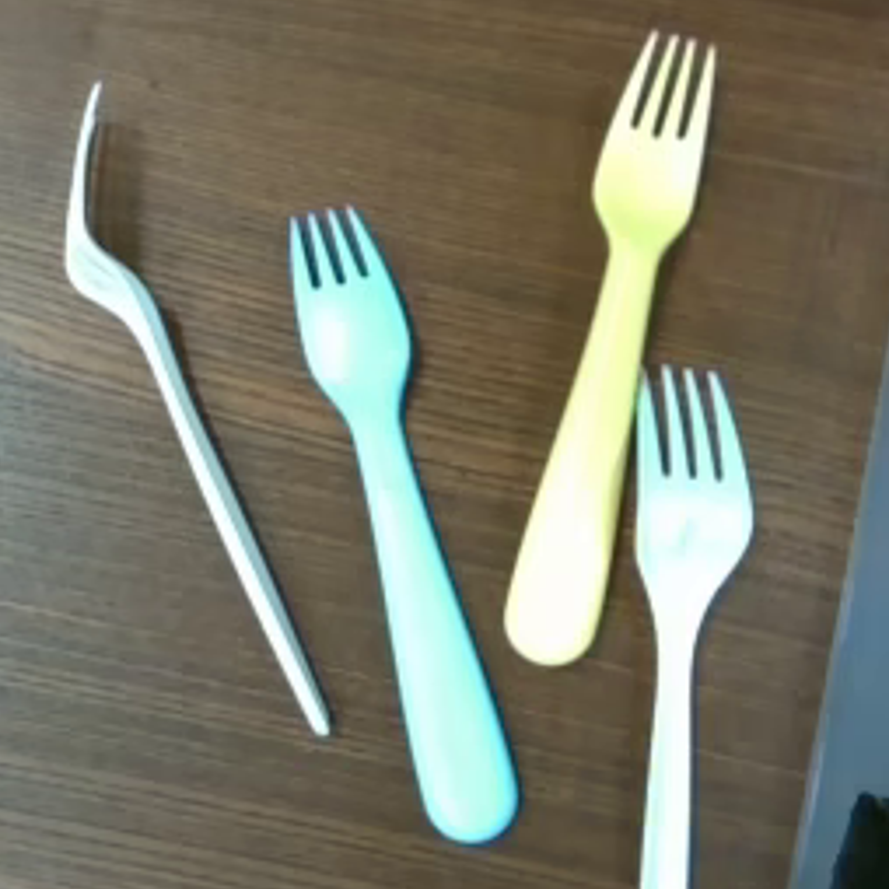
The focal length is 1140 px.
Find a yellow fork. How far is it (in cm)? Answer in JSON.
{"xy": [656, 145], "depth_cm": 28.7}
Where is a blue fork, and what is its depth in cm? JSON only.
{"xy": [344, 288], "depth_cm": 27.6}
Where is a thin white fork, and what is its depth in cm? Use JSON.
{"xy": [694, 495], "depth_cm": 26.5}
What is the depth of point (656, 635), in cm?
27.2
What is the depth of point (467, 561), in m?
0.276
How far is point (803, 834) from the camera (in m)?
0.265
